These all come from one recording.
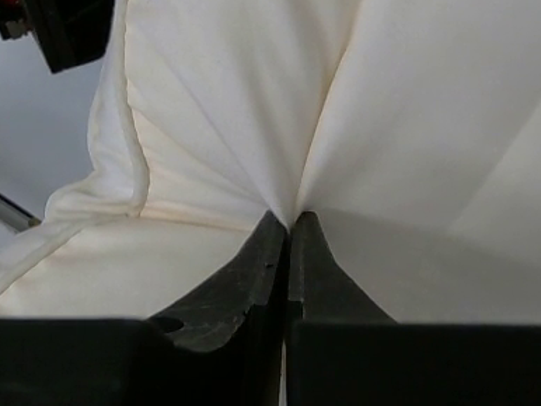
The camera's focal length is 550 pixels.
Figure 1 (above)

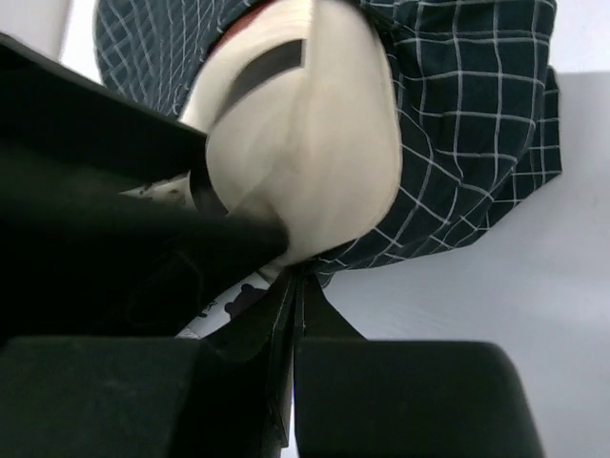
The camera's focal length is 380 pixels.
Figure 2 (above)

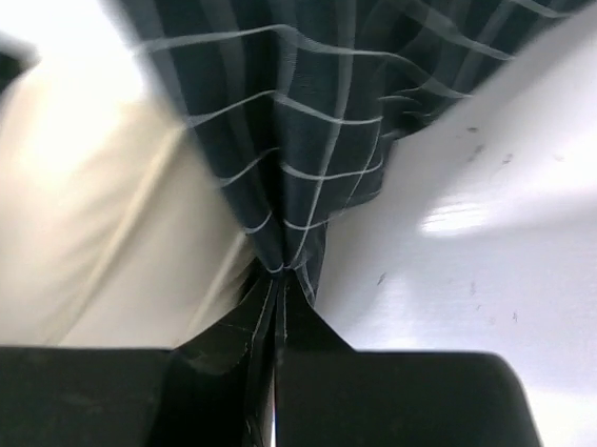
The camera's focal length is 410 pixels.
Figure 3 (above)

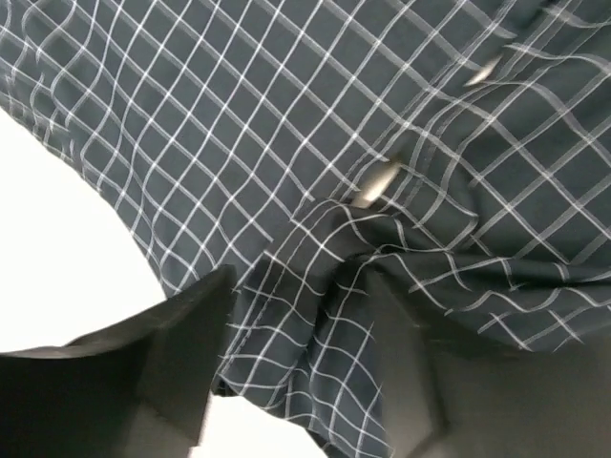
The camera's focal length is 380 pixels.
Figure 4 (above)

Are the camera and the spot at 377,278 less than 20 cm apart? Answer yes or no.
Yes
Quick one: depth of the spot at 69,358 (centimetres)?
About 5.3 cm
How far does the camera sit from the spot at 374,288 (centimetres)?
About 12.6 cm
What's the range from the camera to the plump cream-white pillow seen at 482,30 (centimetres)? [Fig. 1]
About 15.1 cm
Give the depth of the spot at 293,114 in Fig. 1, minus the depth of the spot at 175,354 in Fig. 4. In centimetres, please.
7.6 cm
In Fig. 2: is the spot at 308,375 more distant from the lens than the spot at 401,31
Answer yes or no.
No
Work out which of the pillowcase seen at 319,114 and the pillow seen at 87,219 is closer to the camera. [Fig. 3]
The pillowcase
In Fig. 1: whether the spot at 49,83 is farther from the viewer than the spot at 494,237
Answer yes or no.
Yes
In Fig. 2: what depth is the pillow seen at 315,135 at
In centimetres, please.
About 11.8 cm
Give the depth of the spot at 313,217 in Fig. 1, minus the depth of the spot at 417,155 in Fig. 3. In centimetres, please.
-7.7 cm
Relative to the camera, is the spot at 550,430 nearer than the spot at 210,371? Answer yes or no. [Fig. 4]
Yes
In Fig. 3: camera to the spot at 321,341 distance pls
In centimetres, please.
About 8.2 cm
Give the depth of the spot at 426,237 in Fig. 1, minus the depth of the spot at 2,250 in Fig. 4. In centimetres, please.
-22.2 cm
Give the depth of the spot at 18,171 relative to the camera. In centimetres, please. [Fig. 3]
About 14.1 cm
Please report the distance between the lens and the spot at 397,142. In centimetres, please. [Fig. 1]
About 16.2 cm
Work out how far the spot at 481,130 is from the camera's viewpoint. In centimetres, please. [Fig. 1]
About 16.1 cm
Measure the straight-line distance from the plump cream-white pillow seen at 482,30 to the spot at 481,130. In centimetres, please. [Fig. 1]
About 3.0 cm
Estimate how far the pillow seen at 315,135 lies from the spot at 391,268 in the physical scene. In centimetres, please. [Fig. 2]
About 17.8 cm
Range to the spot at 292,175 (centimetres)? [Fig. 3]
About 12.6 cm
